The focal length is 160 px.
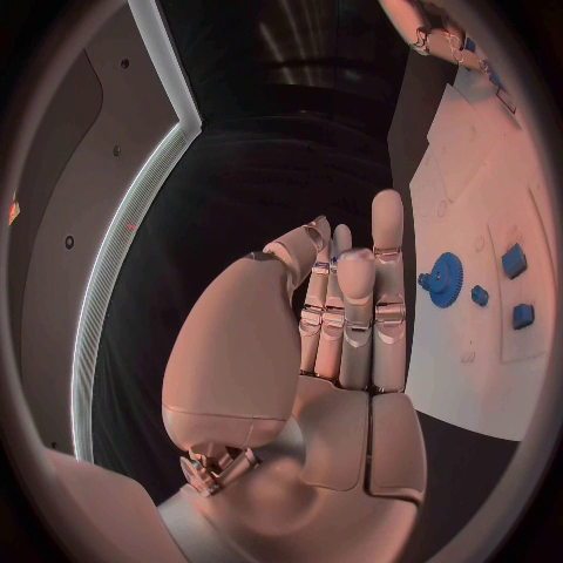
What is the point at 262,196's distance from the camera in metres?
0.749

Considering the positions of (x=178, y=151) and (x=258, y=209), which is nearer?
(x=258, y=209)

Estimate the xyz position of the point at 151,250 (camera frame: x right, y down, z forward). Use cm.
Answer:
(-86.0, -16.7, 82.1)

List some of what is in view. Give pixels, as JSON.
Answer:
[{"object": "blue gear", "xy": [446, 280]}]

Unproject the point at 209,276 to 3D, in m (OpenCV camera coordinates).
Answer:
(-0.347, -0.023, 0.696)

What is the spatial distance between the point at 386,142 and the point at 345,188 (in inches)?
19.59

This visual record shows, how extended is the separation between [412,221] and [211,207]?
35.16 inches

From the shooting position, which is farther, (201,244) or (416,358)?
(201,244)

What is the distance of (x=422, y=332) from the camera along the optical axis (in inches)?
7.53

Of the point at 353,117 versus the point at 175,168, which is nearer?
the point at 353,117

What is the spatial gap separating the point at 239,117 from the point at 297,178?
2.703ft

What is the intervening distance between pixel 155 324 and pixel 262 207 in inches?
30.25

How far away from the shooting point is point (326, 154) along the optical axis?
0.760 meters

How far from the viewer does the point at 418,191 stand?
0.258 metres

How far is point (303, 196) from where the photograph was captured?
2.333ft

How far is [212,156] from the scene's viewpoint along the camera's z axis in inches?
36.25

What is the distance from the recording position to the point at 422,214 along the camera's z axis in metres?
0.236

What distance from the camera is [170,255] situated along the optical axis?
777mm
